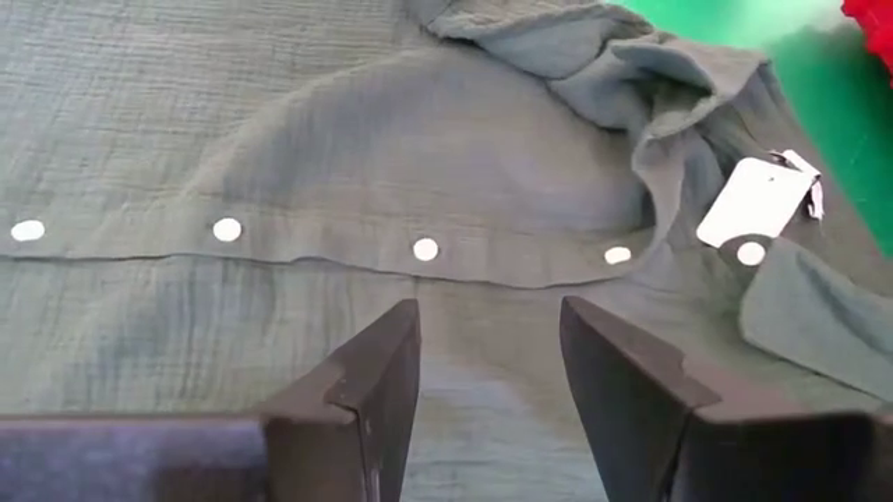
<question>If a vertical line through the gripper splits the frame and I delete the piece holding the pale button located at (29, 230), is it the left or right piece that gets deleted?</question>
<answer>Left</answer>
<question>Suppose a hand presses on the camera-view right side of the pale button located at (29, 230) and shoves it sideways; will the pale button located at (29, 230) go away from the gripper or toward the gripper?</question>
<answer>Away from the gripper</answer>
